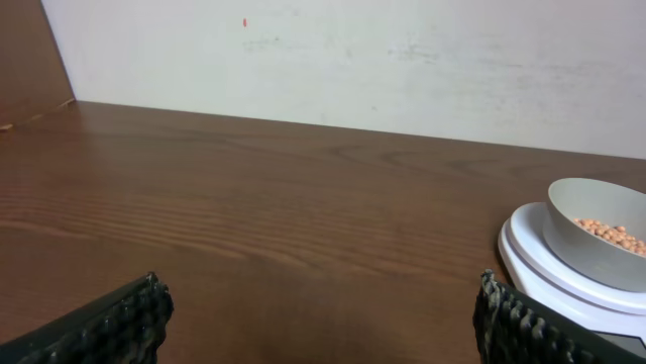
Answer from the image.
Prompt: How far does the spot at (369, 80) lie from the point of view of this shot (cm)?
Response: 56.0 cm

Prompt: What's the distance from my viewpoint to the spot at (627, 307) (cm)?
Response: 26.4 cm

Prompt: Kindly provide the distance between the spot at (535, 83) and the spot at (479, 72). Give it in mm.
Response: 95 mm

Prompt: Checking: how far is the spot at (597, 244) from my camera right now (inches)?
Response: 10.0 in

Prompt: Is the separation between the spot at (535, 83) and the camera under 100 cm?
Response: yes

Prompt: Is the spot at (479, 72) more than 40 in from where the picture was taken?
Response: no

